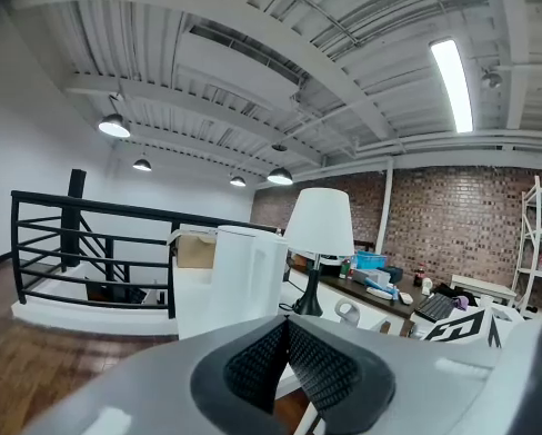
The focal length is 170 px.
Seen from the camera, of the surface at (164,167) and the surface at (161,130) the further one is the surface at (164,167).
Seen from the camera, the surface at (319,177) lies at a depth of 13.7 ft.
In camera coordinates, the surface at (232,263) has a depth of 1.0 ft.
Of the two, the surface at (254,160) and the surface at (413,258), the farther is the surface at (254,160).
